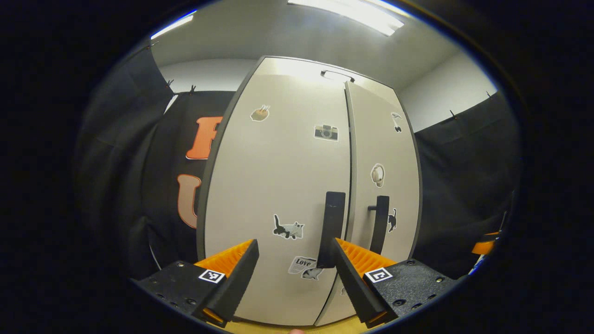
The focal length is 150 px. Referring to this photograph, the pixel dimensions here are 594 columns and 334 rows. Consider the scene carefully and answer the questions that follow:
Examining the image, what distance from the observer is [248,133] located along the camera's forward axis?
26.8cm

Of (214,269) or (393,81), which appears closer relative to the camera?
(214,269)

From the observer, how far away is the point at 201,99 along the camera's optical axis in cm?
77.5

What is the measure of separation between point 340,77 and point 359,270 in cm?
52.4

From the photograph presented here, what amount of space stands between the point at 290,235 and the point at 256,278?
0.387ft

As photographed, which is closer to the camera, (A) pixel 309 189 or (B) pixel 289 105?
(A) pixel 309 189

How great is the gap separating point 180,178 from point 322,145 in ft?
2.57

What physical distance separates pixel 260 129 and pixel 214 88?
3.408ft

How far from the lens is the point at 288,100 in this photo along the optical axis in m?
0.31

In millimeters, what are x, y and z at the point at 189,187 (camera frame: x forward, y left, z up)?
(643, 569, -106)

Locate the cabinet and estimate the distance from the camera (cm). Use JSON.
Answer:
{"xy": [287, 185], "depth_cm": 24.7}

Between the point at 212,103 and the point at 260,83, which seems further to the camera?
the point at 212,103

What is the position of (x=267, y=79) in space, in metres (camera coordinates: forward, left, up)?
(0.328, 0.076, 0.278)

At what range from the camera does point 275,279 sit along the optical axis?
19.4 centimetres

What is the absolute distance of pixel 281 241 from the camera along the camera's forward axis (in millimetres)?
218

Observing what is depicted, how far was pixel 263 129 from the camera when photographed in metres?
0.28

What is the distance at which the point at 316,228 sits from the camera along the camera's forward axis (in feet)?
0.75

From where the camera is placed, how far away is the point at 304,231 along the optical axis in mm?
226
